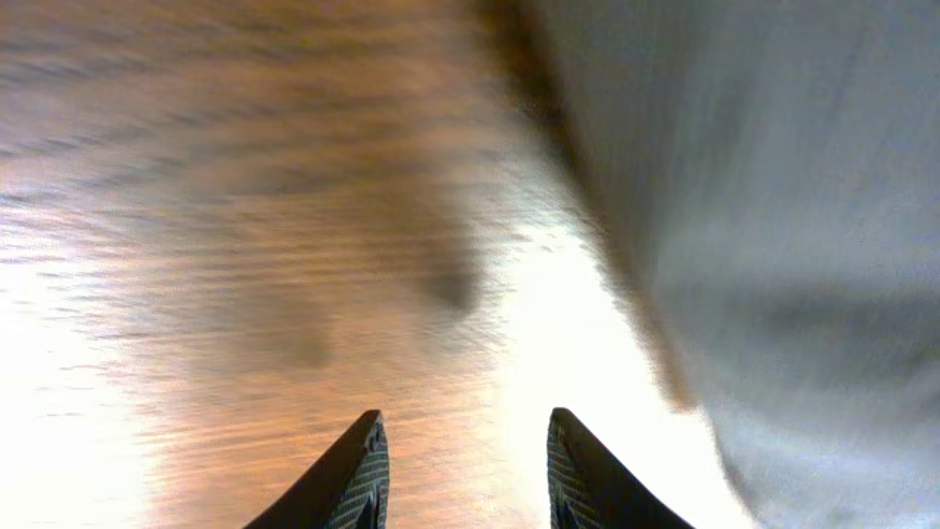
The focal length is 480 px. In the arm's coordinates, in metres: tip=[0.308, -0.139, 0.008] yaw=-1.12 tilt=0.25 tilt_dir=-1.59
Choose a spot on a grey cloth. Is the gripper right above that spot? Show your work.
Grey cloth: pixel (755, 103)
Going straight down, the gripper lands at: (448, 362)
Error right in the image: about 0.062 m
Error up in the image: about 0.058 m
Image right, in the arm's axes = (cos(yaw), sin(yaw)) = (cos(-1.12), sin(-1.12)) = (0.436, -0.900)
Image up, in the arm's axes = (-sin(yaw), cos(yaw)) = (0.900, 0.436)
Move = error right * image right + error up * image up = 0.062 * (0.436, -0.900) + 0.058 * (0.900, 0.436) = (0.079, -0.031) m
Goal = tip + move = (0.308, -0.139) + (0.079, -0.031) = (0.387, -0.170) m
Length of the move = sqrt(0.079^2 + (-0.031)^2) = 0.085 m
Lined up (within 0.02 m)? 0.085 >= 0.02, so no
